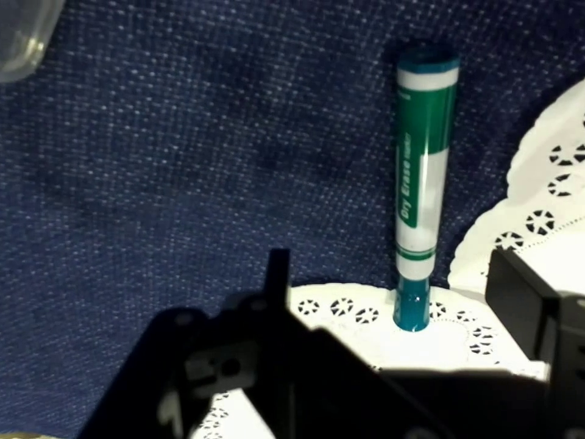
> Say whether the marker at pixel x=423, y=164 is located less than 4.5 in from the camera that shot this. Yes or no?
No.
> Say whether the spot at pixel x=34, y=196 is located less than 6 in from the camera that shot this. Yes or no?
No.
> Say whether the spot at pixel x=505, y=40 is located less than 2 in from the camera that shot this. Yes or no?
No.
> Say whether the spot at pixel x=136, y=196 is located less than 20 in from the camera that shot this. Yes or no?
Yes.
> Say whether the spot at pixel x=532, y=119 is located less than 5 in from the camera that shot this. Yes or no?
No.
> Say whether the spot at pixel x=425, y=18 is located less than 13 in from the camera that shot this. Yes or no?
Yes.
